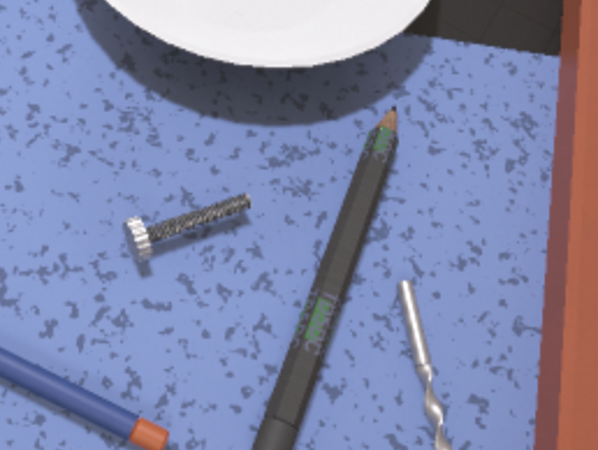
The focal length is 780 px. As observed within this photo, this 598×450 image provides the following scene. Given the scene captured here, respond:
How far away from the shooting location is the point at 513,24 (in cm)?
33.7

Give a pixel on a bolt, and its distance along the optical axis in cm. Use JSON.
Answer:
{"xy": [179, 223], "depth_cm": 24.8}

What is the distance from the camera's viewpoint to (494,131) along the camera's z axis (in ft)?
1.01

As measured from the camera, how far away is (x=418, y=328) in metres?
0.26

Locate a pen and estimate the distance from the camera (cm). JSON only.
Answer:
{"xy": [19, 372], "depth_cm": 21.7}

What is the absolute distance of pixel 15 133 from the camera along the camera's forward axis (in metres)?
0.26

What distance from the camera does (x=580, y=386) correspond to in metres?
0.27

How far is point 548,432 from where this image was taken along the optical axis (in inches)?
9.85

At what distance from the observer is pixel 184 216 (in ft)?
0.82

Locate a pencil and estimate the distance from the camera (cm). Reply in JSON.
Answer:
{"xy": [325, 302], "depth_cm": 24.8}

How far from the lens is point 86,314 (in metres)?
0.24
